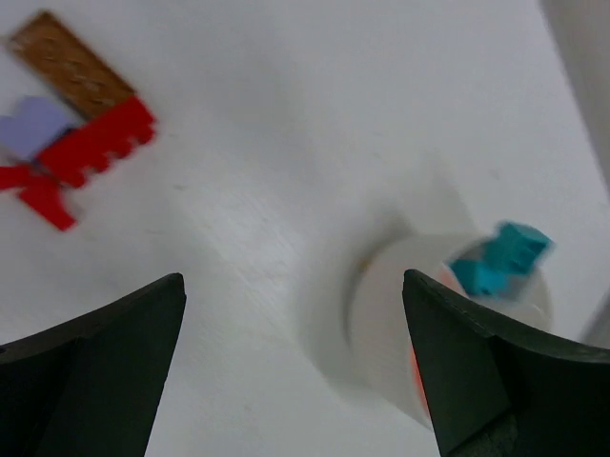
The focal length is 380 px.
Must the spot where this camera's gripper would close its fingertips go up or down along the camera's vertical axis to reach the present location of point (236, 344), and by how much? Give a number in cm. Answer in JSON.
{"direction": "down", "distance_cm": 6.5}

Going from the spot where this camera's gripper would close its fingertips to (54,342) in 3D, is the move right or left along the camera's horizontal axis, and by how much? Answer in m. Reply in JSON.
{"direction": "left", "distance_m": 0.050}

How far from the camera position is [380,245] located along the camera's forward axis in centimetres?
33.6

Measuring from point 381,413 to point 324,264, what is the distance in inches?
6.03

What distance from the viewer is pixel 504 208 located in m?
0.412

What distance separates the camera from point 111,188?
0.782 feet

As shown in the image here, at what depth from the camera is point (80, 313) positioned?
9.17 inches

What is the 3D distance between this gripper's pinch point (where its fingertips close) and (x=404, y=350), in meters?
0.123

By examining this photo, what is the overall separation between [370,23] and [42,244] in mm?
302

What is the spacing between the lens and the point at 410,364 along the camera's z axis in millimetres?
232

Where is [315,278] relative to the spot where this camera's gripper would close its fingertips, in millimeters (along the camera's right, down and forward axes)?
(12, 19, 158)

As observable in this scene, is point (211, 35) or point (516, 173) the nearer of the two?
point (211, 35)

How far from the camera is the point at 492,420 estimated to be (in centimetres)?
7.7

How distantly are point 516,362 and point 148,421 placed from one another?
10.3cm

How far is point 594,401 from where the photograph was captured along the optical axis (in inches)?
2.04

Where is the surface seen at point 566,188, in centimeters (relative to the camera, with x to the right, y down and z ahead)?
(32.5, -5.4, 46.7)

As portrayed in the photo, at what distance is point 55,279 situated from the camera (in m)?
0.226

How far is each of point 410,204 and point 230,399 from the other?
0.226 metres

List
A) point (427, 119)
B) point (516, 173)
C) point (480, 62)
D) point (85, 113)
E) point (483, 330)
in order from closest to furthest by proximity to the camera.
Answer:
point (483, 330), point (85, 113), point (427, 119), point (480, 62), point (516, 173)

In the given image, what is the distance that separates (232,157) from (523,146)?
1.116ft

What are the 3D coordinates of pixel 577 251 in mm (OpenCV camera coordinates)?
(349, 27, 481)

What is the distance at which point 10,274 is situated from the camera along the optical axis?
0.216 meters

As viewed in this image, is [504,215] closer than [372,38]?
No

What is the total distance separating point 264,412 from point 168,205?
0.174 meters

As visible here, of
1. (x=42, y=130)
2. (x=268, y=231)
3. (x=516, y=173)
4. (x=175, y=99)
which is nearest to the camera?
(x=42, y=130)

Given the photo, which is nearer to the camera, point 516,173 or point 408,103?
point 408,103

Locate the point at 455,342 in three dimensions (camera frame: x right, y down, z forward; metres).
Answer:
(0.038, 0.029, 0.096)
